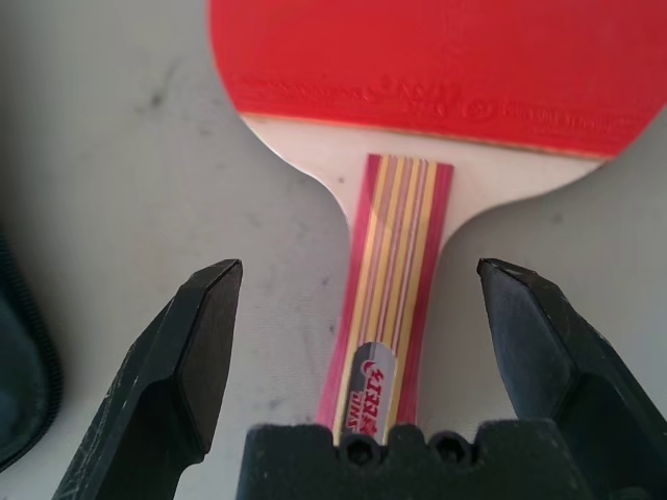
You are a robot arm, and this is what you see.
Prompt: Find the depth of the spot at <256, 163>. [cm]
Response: 13.8 centimetres.

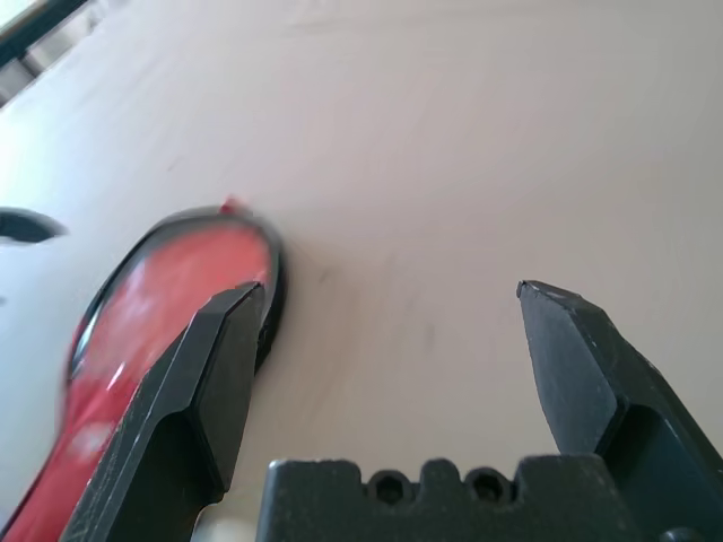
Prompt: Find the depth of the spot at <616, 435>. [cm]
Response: 7.9 centimetres.

